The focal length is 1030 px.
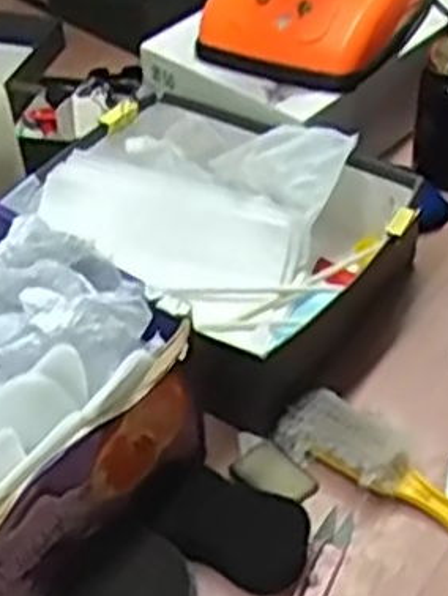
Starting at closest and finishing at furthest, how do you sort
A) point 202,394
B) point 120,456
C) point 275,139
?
point 120,456
point 202,394
point 275,139

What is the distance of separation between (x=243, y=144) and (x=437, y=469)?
0.323m

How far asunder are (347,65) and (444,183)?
0.162m

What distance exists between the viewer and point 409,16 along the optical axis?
39.39 inches

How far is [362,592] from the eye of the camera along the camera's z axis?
71.9cm

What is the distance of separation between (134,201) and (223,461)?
0.860 feet

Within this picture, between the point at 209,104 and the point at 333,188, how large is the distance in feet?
0.571

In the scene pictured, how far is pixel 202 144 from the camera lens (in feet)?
3.177

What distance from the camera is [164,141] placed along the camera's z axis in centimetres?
97.4

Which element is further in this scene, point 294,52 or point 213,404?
point 294,52

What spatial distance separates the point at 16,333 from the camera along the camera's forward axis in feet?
2.212

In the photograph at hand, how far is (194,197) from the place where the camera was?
3.041 ft

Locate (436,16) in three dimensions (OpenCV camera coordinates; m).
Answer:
(0.208, -0.276, 1.019)

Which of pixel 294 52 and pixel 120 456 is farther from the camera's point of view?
pixel 294 52

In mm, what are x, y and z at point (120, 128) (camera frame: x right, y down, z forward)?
(-97, -160, 976)

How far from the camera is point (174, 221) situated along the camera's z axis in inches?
36.73

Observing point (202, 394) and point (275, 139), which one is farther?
point (275, 139)

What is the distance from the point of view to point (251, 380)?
2.544 ft

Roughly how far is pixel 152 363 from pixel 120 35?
62.1 cm

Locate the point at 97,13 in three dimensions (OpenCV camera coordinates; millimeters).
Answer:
(-150, -336, 1225)

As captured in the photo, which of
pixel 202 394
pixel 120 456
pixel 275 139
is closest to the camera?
pixel 120 456

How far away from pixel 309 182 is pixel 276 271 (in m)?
0.084

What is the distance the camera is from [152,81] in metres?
1.049
